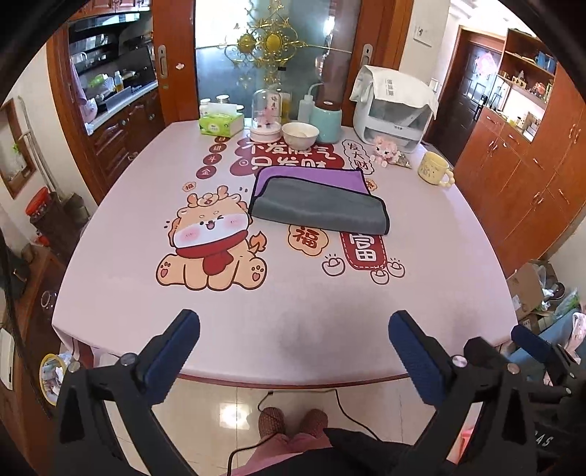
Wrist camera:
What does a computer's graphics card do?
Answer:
It processes and renders images for display on a screen.
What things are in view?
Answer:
A table with a cartoon-print cover, folded cloths, a mug, a bowl, a tissue pack, a kettle, wooden cabinets and black robot grippers.
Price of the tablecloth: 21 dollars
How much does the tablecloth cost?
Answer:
The tablecloth costs 21 dollars.
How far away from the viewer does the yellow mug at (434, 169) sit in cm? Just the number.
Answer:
58.8
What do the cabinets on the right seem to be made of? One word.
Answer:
Wood
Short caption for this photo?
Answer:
Robot arms at a dining table
